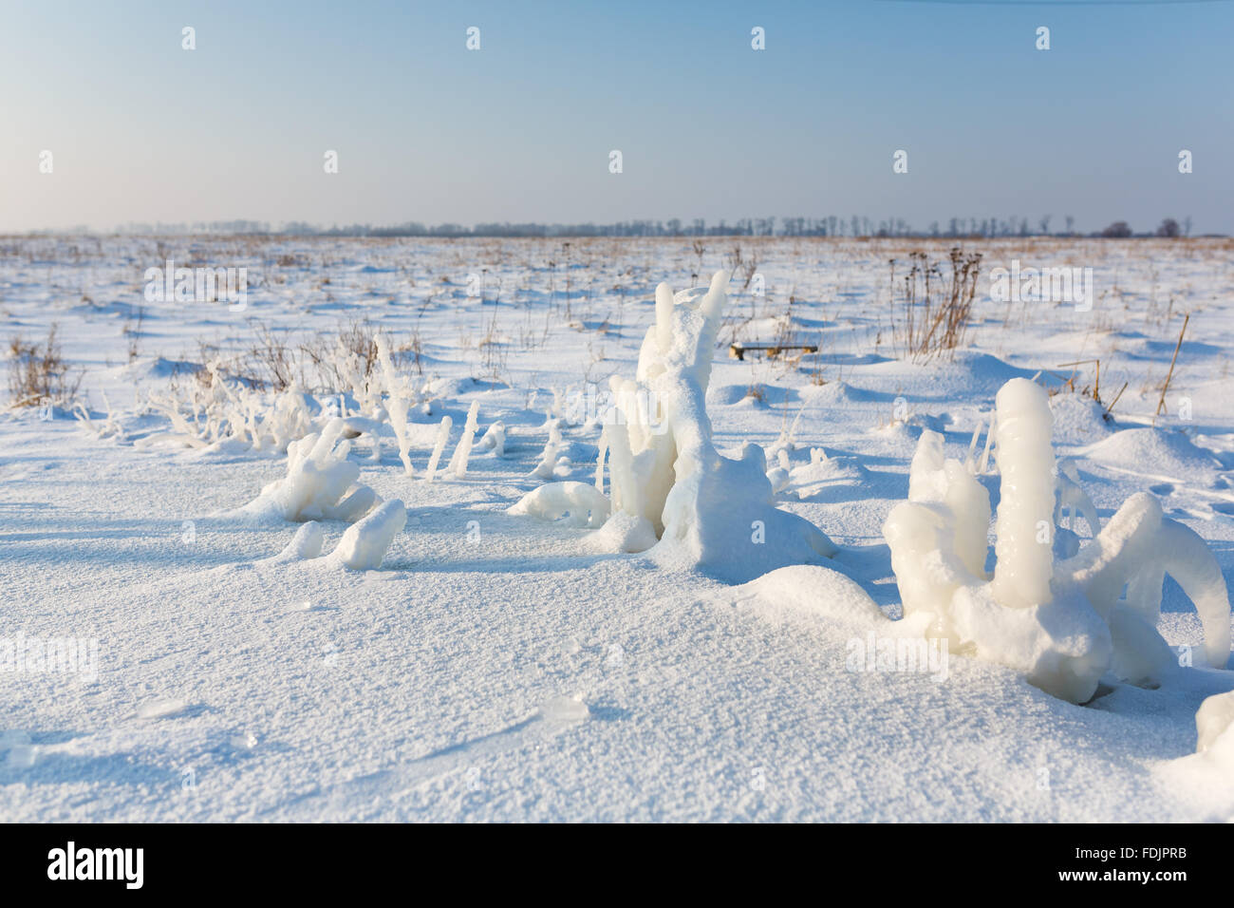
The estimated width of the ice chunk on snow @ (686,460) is 291 millimetres.
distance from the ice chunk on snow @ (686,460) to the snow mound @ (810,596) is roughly 256 millimetres
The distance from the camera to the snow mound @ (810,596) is 993 millimetres.
